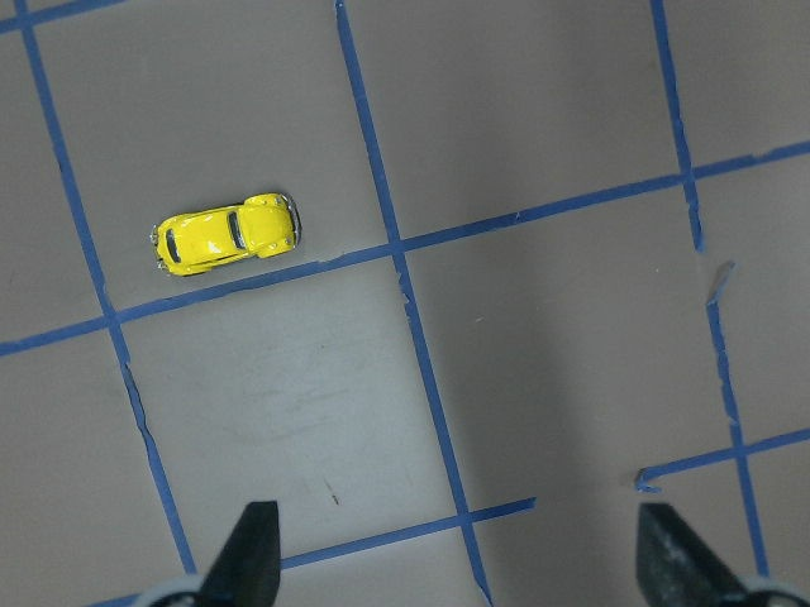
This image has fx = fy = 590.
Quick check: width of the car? 4.0 centimetres
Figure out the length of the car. 11.2 centimetres
